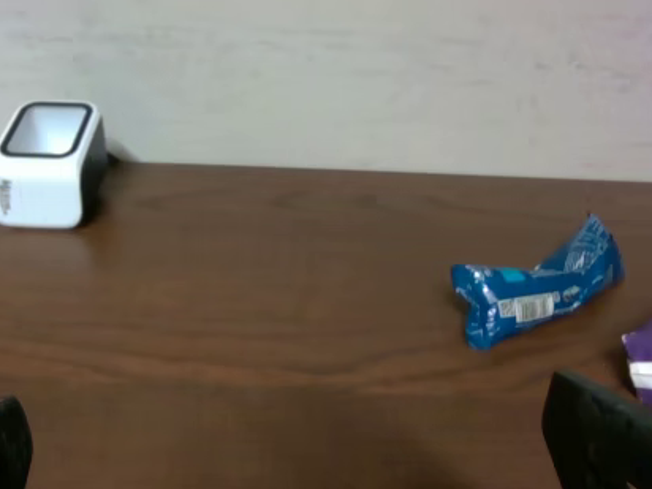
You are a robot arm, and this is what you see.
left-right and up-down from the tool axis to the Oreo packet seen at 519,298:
6.8 inches to the right, then 4.5 inches down
